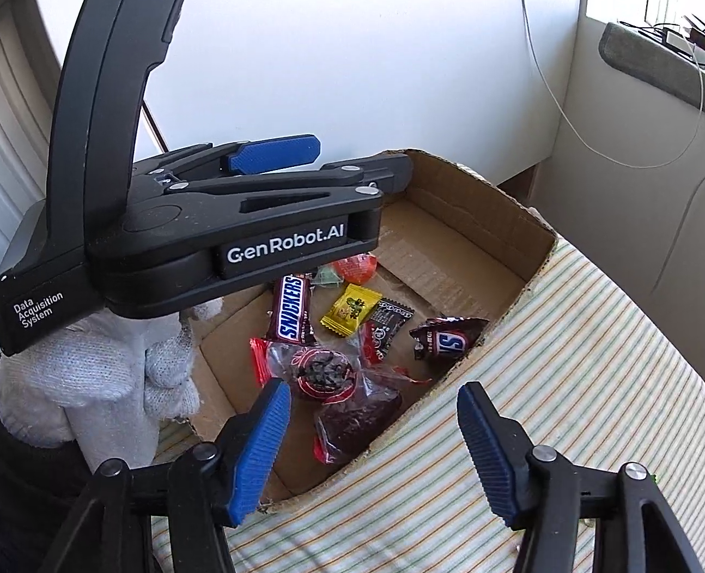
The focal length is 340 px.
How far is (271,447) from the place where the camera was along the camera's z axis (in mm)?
93

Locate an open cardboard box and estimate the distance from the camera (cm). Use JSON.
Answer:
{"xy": [484, 195], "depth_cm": 24.1}

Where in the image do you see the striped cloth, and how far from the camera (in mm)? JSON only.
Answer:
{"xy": [559, 391], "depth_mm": 194}

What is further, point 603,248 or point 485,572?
point 603,248

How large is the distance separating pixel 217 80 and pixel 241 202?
187mm

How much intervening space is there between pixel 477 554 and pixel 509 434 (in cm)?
13.9

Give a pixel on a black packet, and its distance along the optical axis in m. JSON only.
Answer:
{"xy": [388, 319], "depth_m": 0.236}

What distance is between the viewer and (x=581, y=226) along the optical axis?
55.9 centimetres

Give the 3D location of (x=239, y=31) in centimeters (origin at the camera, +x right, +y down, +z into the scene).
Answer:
(-8.3, -18.3, 18.0)

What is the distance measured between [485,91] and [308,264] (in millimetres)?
398

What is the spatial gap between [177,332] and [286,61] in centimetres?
21.7

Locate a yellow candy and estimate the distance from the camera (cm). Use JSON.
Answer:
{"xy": [350, 308], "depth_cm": 24.2}

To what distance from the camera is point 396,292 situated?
0.843 ft

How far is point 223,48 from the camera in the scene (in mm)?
183

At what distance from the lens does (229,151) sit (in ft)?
0.513

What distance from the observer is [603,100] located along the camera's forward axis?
0.372 m

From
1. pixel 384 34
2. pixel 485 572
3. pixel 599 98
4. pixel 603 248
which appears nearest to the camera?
pixel 485 572

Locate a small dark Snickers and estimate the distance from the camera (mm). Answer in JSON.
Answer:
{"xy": [447, 338], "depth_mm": 169}

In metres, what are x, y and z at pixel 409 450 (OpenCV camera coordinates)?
(0.035, 0.103, 0.190)

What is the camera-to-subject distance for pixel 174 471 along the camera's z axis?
65mm

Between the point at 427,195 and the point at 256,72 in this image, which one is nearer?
the point at 256,72

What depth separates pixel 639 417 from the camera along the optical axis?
0.543 ft
